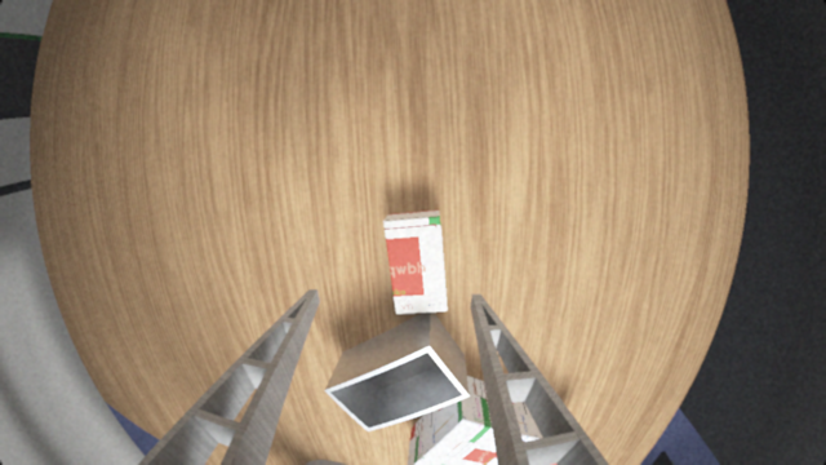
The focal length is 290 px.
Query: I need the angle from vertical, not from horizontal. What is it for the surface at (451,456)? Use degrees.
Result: Approximately 90°.
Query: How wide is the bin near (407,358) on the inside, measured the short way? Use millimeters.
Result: Approximately 38 mm.
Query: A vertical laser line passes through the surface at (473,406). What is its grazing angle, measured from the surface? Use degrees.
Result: Approximately 0°.
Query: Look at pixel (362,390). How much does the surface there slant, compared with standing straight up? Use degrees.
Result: Approximately 0°.
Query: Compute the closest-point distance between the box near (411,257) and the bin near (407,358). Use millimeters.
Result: Approximately 8 mm.
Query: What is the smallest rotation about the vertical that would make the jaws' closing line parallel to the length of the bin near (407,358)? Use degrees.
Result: Approximately 34°.
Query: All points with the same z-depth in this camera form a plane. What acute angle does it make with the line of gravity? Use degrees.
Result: Approximately 75°.
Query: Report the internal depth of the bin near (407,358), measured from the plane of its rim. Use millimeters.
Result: Approximately 38 mm.
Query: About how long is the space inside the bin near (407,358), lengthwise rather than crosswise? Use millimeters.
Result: Approximately 69 mm.
